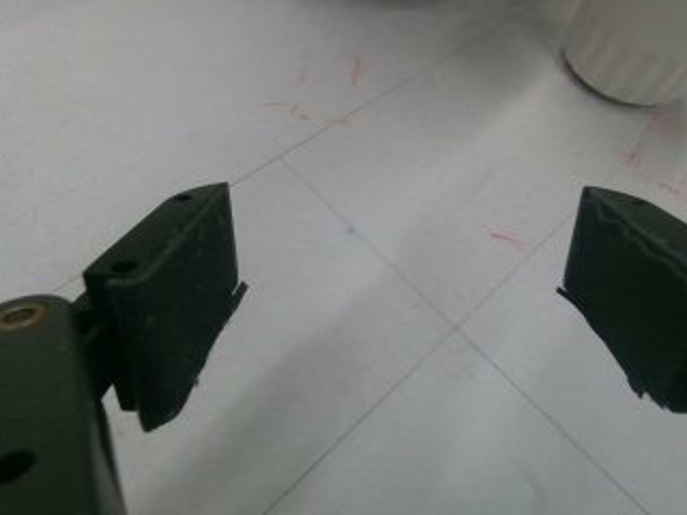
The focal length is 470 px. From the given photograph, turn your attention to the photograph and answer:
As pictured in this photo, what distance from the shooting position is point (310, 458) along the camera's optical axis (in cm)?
12.9

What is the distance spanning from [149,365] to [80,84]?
0.17m

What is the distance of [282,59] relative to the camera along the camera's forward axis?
21.0 centimetres

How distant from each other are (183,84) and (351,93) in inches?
2.75

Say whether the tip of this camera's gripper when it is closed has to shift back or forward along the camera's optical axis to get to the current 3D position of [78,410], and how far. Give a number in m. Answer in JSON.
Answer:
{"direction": "back", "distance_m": 0.052}

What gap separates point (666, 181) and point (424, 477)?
158 mm

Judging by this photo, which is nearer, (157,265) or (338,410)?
(157,265)

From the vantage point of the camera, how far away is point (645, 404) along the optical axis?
141mm

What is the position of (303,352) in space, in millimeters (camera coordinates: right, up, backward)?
(-12, -29, -144)

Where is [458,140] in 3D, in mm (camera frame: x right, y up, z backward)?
(48, 49, -192)

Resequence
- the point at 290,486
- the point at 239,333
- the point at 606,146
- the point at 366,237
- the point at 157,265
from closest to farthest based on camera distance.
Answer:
the point at 157,265 < the point at 290,486 < the point at 239,333 < the point at 366,237 < the point at 606,146

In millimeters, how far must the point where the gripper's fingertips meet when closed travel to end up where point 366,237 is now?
59

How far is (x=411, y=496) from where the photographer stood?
0.12 metres

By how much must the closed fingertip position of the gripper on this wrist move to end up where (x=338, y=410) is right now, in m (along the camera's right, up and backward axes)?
(-0.013, -0.049, -0.029)

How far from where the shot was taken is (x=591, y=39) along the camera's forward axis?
0.639 ft

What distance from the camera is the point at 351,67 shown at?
210 mm

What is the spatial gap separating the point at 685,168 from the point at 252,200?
0.599ft

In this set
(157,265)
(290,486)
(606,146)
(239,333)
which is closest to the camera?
(157,265)

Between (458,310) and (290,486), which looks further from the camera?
(458,310)

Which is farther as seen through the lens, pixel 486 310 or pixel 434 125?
pixel 434 125

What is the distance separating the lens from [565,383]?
5.64 inches

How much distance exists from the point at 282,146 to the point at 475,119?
0.276ft

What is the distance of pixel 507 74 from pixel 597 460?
0.17m

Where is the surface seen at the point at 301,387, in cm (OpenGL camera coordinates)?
(-1.2, -3.8, -13.9)

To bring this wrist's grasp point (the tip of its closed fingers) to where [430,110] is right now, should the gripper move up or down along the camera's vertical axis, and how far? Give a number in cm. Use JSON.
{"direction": "up", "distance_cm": 5.9}

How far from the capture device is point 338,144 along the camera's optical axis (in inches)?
7.36

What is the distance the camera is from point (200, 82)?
199mm
